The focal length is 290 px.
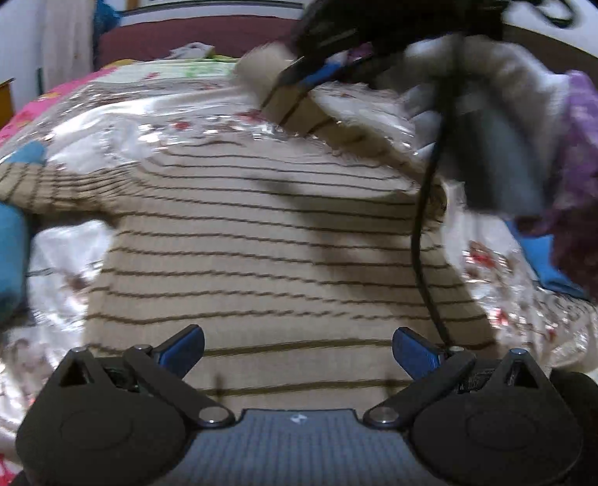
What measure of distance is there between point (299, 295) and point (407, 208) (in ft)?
0.678

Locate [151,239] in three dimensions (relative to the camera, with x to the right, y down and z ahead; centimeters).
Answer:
(-14.4, -0.5, 25.9)

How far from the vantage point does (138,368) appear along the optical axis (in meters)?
0.073

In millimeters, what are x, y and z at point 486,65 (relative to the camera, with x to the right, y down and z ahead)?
(91, -89, 100)

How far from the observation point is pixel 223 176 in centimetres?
35.0

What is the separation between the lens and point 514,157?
10.3cm

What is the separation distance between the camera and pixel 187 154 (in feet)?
1.242

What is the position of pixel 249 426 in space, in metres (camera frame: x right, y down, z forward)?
(-0.011, 0.040, 0.054)

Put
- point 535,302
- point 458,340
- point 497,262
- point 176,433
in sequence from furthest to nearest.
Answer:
point 497,262 > point 535,302 > point 458,340 > point 176,433

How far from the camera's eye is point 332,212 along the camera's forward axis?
1.069ft

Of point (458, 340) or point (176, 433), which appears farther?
point (458, 340)

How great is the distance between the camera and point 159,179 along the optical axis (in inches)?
12.80

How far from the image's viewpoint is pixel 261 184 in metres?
0.346

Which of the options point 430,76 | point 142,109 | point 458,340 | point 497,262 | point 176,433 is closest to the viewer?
point 176,433

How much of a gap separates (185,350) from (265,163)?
0.313 metres

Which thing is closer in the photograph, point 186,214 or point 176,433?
point 176,433

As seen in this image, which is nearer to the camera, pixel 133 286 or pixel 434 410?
pixel 434 410

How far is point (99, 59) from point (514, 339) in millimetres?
2600

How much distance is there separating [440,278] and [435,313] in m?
0.060

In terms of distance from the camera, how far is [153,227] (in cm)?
26.9

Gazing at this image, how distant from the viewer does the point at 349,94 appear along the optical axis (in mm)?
803

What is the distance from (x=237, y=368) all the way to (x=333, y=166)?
1.035 ft

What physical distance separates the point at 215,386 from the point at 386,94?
1014 mm
